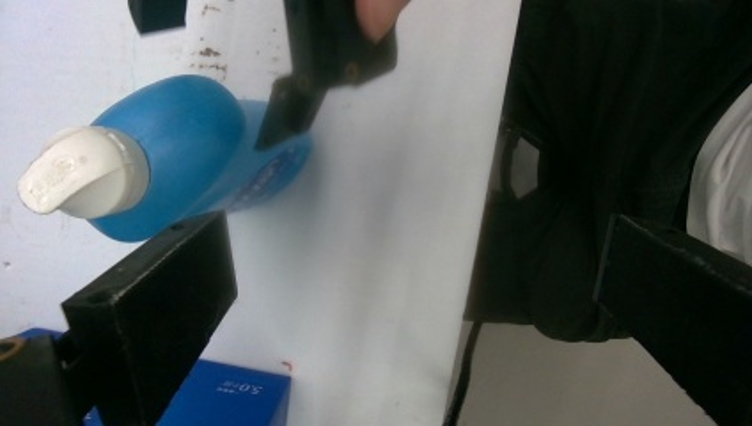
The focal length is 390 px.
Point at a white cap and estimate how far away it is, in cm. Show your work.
Pixel: (84, 180)
Edges: (83, 126), (83, 217)
Apparent size = 217 - 126 = 91 px
True size ≈ 3.2 cm
Distance = focal length × true size / apparent size = 390 × 3.2 / 91 = 13.7 cm
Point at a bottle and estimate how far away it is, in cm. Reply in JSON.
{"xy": [165, 164], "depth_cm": 15.3}
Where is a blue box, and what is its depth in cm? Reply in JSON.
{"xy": [227, 394], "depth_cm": 30.9}
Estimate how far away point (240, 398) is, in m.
0.309
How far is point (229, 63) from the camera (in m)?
0.310
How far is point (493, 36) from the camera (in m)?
0.298
